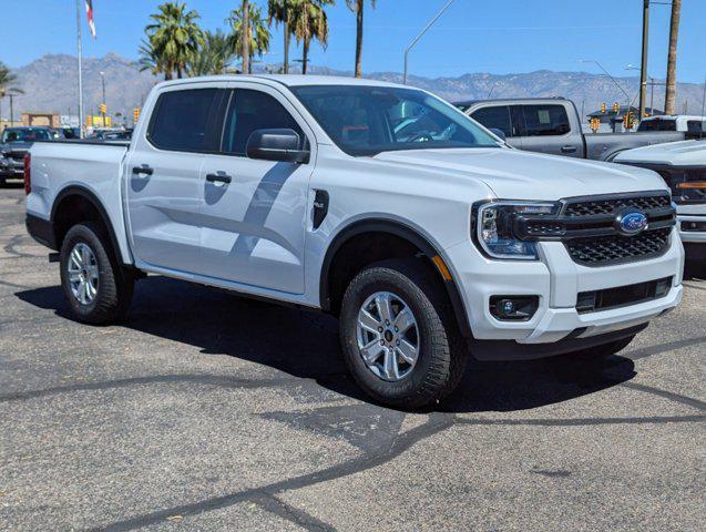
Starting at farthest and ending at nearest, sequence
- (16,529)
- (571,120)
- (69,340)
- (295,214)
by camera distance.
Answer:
(571,120)
(69,340)
(295,214)
(16,529)

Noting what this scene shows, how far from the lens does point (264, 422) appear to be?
16.9ft

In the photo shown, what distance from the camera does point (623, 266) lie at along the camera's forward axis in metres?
5.15

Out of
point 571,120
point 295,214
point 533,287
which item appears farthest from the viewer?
point 571,120

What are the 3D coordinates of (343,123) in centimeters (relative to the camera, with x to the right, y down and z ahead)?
(-6, -92, 602)

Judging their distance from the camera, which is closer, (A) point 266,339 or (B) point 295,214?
(B) point 295,214

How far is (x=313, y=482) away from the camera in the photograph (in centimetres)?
428

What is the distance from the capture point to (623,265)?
16.9 ft

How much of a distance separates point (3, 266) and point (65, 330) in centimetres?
398

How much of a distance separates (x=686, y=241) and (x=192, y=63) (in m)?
57.1

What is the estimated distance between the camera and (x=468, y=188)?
4926 millimetres

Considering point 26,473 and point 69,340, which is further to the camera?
point 69,340

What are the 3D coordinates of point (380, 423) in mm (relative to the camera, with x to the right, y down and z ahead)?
(152, 864, 5125)

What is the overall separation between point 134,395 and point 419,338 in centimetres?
182

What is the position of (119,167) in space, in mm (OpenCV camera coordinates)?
(-1810, -759, 7250)

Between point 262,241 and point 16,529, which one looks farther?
point 262,241

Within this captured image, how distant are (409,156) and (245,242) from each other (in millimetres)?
1280

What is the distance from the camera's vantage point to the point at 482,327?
488 centimetres

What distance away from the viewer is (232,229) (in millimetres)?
6262

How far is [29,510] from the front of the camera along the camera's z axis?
3986 mm

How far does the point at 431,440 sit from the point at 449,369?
0.42 m

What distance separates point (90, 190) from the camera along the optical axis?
7.49 meters

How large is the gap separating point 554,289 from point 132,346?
3472 millimetres
